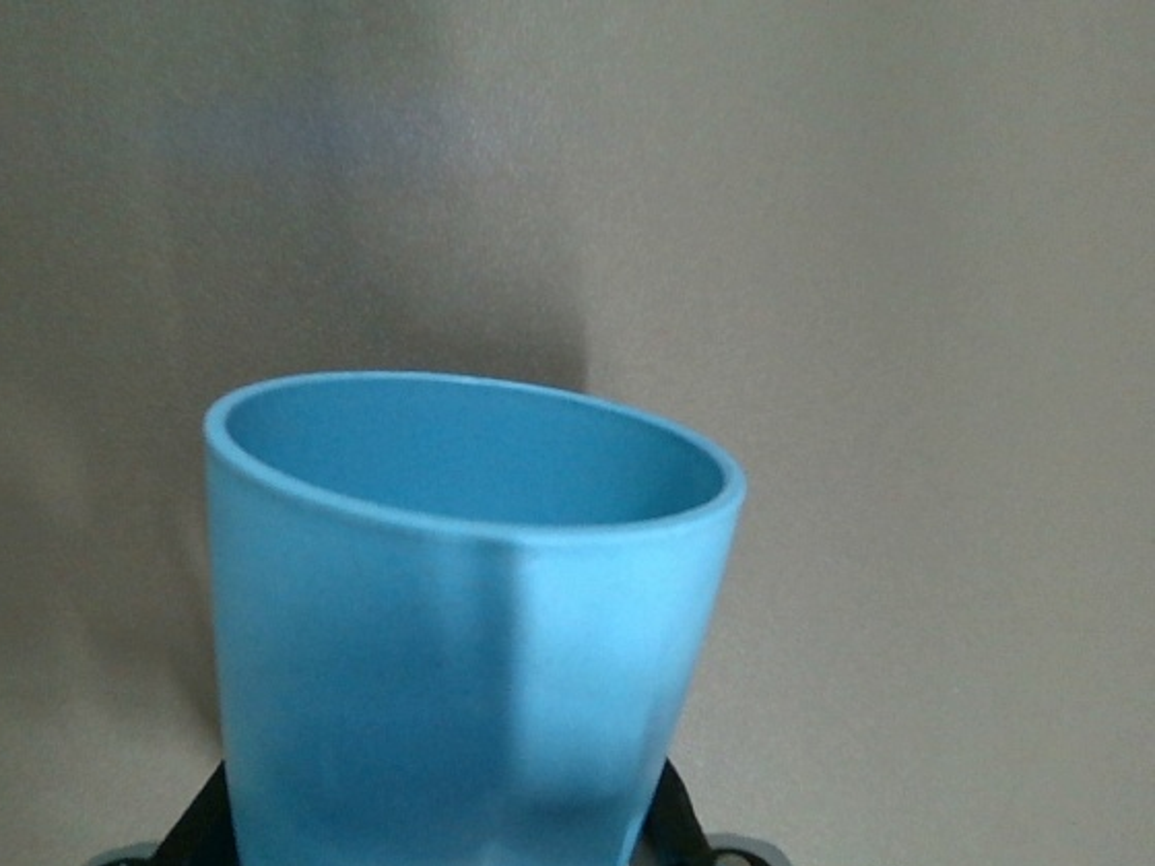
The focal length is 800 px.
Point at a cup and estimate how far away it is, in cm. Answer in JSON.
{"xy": [465, 568], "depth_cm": 9.2}
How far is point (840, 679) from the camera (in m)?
0.189
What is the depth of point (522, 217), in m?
0.167
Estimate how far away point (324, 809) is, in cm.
11.0
